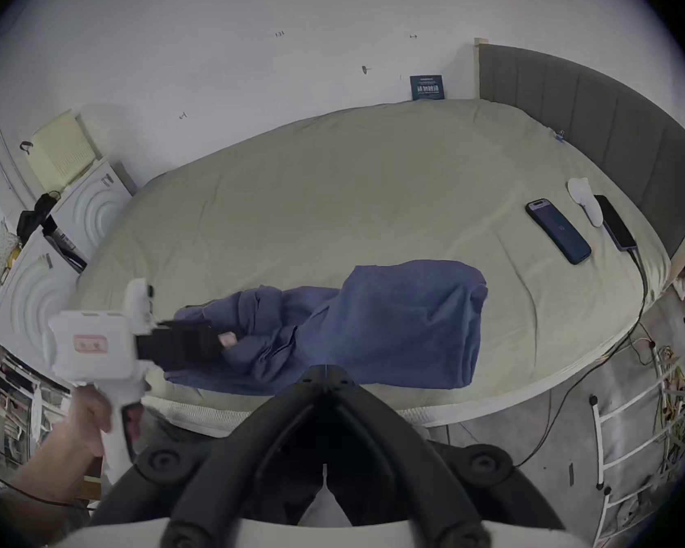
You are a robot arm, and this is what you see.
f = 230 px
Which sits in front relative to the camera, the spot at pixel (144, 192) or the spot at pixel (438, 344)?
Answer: spot at pixel (438, 344)
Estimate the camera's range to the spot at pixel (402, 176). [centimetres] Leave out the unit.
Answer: 45.2
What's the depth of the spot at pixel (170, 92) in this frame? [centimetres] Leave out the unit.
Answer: 72.9
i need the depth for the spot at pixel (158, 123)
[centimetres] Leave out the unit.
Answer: 84.3
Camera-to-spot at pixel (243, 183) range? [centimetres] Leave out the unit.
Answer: 58.9
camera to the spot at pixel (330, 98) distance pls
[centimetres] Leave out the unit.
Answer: 92.3
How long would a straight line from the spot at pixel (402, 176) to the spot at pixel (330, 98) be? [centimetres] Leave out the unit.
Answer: 82.7
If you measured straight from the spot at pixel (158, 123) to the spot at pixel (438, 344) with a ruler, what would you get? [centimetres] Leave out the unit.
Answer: 159.0
